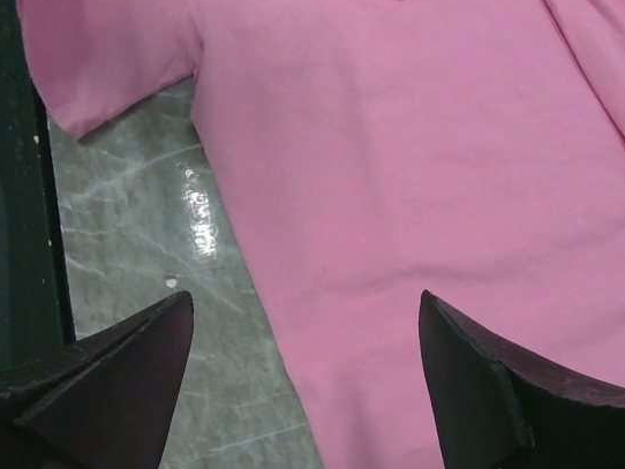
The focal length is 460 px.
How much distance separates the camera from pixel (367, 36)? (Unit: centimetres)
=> Around 33.6 cm.
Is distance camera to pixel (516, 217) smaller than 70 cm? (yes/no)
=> yes
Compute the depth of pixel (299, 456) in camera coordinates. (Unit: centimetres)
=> 29.0 cm, roughly.
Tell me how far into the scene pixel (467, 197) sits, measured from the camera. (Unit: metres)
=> Maybe 0.311 m.
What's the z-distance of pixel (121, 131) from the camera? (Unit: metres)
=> It's 0.335 m away.
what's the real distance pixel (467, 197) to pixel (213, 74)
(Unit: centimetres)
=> Best guess: 20.2 cm.
